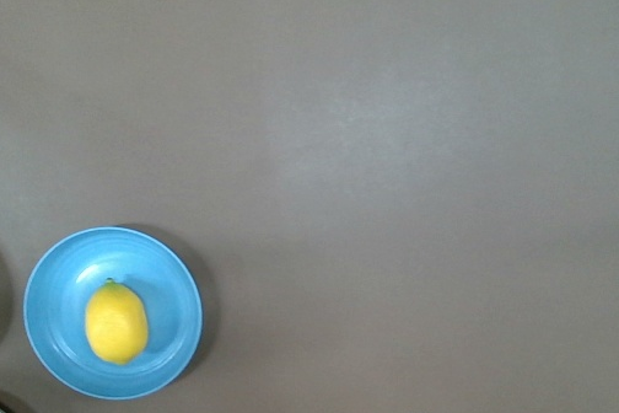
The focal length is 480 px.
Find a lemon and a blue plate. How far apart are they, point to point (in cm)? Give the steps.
Lemon: pixel (116, 321), depth ≈ 48.6 cm
Blue plate: pixel (93, 255), depth ≈ 53.1 cm
Difference across the image ≈ 8.0 cm
Depth difference = 53.1 - 48.6 = 4.5 cm
Distance = √(difference across the image² + depth difference²) = √(8.0² + 4.5²) = 9.2 cm
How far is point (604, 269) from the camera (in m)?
0.550
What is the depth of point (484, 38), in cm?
51.7
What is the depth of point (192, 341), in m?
0.537
